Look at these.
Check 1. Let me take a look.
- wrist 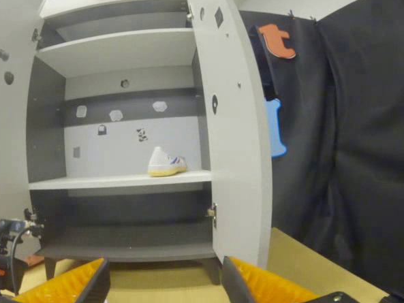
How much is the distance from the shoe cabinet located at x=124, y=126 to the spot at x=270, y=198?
63.1 cm.
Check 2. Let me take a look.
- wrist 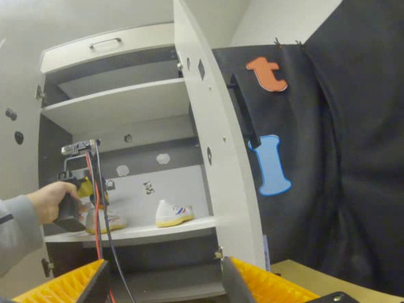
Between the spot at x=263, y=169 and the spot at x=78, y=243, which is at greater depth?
The spot at x=263, y=169.
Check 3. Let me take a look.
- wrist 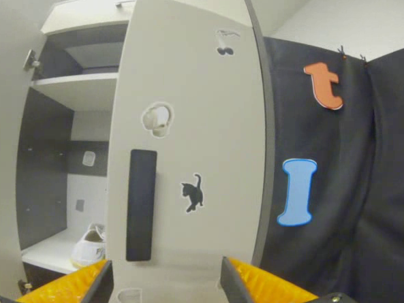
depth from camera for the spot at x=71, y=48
45.8 cm.
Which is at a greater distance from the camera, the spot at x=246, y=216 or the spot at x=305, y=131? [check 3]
The spot at x=305, y=131.
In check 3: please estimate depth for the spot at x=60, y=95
45.4 cm.
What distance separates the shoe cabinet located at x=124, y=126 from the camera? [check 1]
74.2 cm.
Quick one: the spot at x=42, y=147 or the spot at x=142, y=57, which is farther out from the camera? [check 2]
The spot at x=142, y=57.
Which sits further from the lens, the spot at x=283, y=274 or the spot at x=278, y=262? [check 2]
The spot at x=278, y=262.
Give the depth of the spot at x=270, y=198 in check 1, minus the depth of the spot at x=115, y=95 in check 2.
-35.3 cm.
